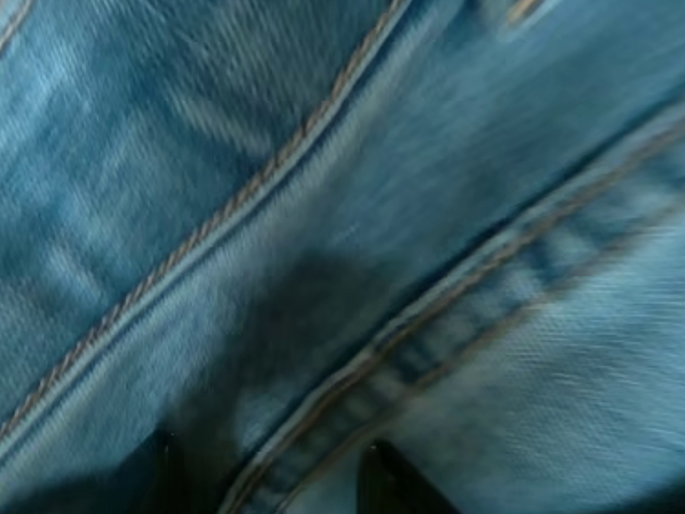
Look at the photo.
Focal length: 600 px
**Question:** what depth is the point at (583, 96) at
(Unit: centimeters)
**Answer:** 10.7 cm

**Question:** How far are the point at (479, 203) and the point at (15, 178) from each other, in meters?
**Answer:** 0.088 m

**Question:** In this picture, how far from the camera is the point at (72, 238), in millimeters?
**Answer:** 109 mm

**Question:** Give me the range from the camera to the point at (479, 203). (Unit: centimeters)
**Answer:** 10.9 cm

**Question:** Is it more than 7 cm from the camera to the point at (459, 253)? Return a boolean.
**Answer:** True

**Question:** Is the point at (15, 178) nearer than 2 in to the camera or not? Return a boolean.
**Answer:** False

